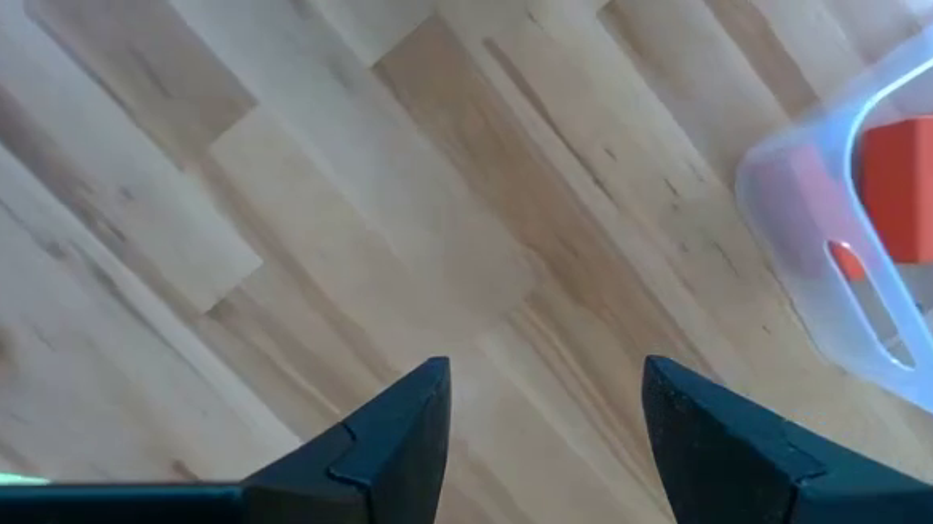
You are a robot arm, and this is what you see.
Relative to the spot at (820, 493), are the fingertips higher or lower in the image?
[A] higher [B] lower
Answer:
A
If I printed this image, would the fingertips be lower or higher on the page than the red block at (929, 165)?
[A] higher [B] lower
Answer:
B
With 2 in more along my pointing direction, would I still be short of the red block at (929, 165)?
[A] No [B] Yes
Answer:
B
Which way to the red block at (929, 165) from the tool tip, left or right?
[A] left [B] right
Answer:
B
